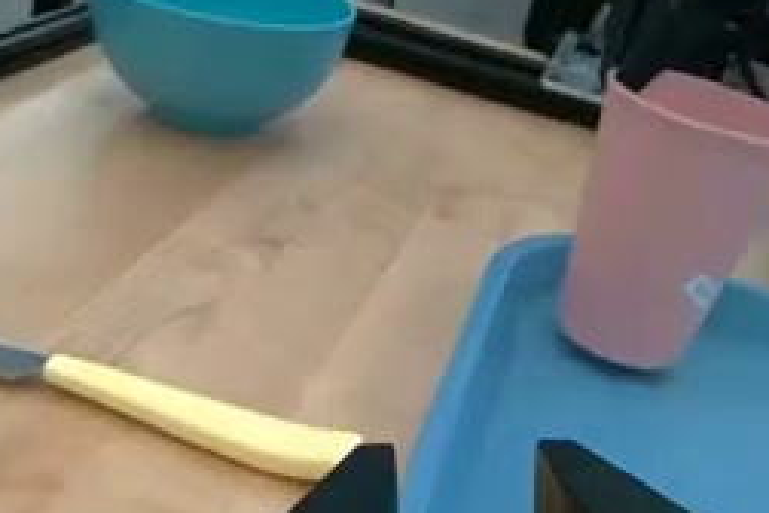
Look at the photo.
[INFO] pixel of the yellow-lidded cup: Not in this picture
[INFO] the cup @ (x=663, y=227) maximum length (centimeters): 12
